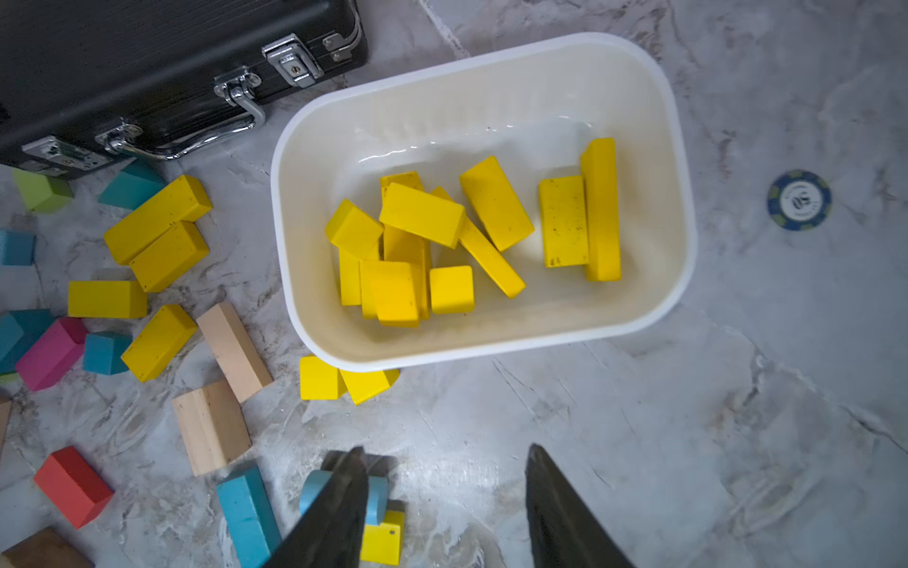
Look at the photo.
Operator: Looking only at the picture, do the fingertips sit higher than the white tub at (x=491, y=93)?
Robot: no
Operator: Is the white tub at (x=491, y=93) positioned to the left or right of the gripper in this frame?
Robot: right
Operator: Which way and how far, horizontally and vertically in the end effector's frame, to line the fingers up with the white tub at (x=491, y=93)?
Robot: right by 1.1 in, then up by 3.9 in
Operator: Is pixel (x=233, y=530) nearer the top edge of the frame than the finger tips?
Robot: no
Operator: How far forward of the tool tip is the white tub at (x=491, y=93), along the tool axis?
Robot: 7.1 in
